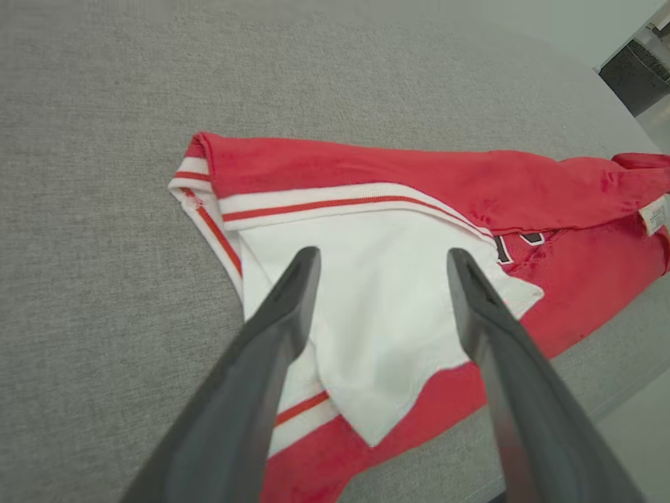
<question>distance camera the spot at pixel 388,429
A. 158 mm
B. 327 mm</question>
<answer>A. 158 mm</answer>
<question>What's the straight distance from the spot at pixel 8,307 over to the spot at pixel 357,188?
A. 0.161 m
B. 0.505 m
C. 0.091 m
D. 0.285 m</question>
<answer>A. 0.161 m</answer>
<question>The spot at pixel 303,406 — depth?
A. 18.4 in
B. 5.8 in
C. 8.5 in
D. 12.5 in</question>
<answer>B. 5.8 in</answer>
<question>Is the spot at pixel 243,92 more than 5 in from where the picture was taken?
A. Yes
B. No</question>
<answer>A. Yes</answer>
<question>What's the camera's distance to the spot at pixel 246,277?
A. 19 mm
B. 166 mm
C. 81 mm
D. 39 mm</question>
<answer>B. 166 mm</answer>
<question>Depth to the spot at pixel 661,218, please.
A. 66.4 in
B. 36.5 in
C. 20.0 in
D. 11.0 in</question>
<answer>D. 11.0 in</answer>
